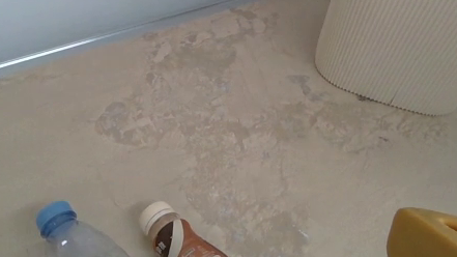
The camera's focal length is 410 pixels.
how much distance between gripper fingers and the bin at pixel (413, 12)
(in cm) Answer in JSON.
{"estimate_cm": 43.8}

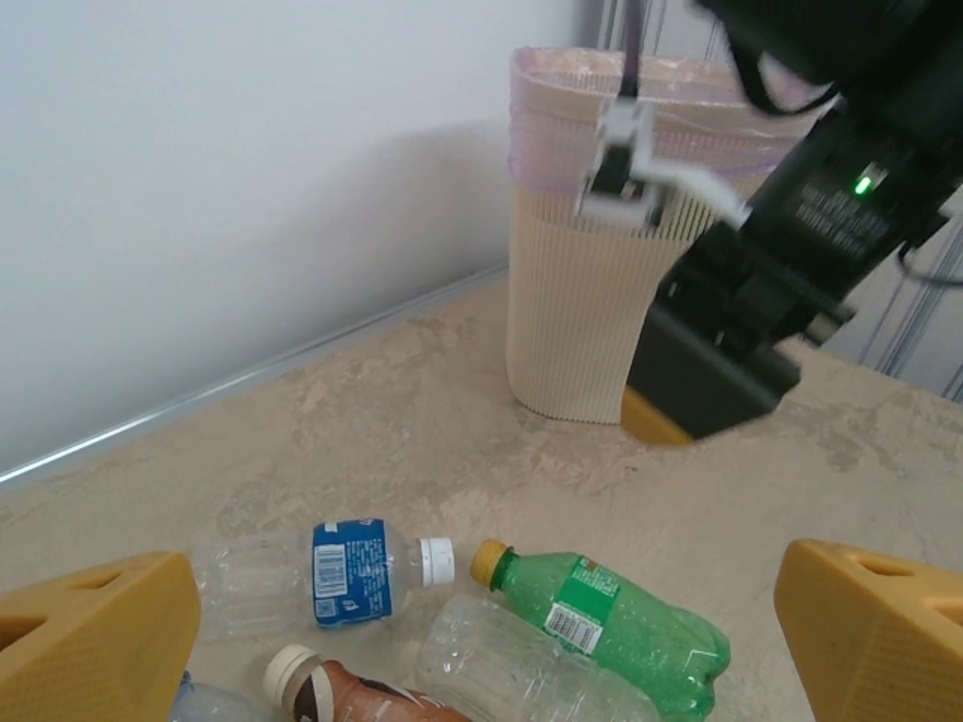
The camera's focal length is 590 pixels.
how much distance between gripper fingers and the green bottle at pixel (610, 609)
(in cm) Answer in JSON.
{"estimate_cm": 28.2}

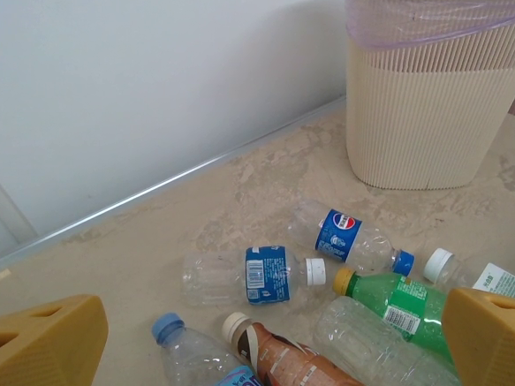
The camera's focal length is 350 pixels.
how much distance between gripper fingers and the orange-brown bottle at pixel (298, 368)
(in cm) Answer in JSON.
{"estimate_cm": 24.4}

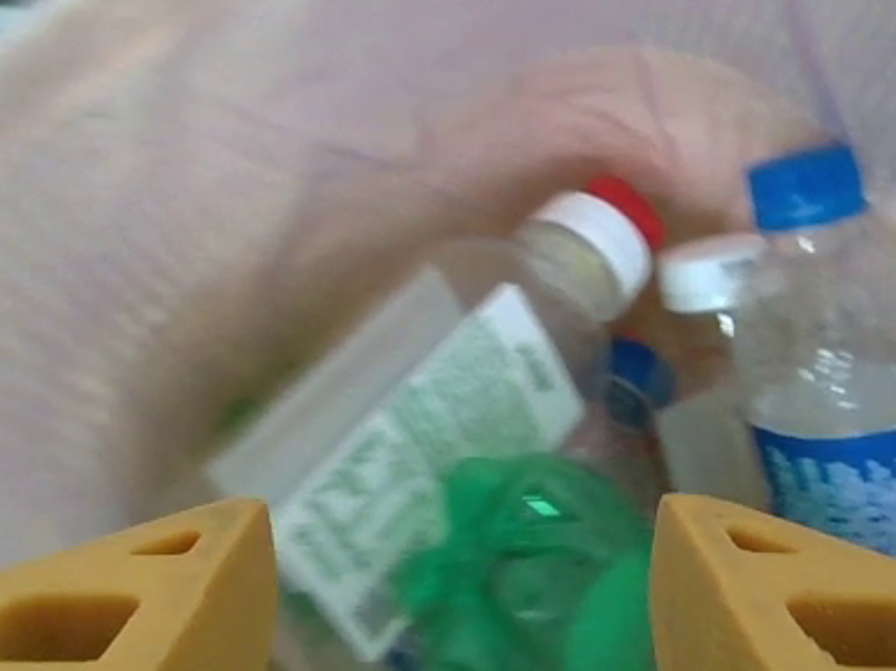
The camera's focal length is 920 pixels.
how much distance between gripper fingers and the blue-capped bottle at pixel (862, 356)
(in cm) Answer in JSON.
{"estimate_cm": 18.4}

